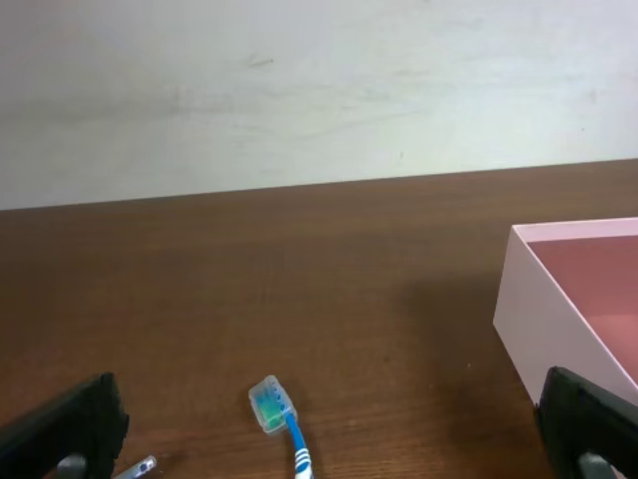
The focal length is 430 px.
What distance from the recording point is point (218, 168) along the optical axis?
24.29 inches

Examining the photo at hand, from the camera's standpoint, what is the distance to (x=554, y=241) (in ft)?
1.00

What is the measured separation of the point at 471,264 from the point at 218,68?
389mm

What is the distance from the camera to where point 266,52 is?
1.782 feet

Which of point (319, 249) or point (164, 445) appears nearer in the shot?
point (164, 445)

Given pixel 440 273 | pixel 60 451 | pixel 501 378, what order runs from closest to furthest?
pixel 60 451, pixel 501 378, pixel 440 273

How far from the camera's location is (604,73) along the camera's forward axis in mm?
569

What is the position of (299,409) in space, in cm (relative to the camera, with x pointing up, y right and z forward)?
(-11.6, -1.3, 29.6)

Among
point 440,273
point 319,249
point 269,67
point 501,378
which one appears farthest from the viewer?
point 269,67

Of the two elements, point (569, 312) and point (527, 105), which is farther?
point (527, 105)

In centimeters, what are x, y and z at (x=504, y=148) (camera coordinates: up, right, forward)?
(13.3, 27.0, 61.7)

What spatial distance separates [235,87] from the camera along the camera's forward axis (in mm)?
563

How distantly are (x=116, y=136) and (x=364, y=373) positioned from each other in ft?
1.55

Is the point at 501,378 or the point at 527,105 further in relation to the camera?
the point at 527,105

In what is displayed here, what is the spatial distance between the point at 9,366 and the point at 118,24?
396mm

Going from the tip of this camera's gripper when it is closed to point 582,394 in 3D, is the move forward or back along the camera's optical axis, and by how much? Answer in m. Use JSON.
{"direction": "back", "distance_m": 0.017}

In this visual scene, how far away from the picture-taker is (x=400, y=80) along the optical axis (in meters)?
0.56

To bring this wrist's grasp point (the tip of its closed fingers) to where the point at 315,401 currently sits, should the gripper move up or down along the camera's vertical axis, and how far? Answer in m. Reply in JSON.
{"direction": "down", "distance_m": 0.078}

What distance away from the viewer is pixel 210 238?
511 mm

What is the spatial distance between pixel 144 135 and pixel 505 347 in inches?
20.18

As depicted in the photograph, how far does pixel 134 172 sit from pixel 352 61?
0.34 m

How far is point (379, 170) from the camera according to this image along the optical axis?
24.72 inches

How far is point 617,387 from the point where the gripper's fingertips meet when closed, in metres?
0.17

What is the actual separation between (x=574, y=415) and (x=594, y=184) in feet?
1.95

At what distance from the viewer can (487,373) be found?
0.31 metres

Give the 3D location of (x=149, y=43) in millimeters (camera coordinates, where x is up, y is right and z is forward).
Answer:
(240, -207, 533)

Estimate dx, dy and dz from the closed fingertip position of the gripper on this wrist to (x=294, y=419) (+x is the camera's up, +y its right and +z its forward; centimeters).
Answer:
(-8.2, -1.8, 18.1)
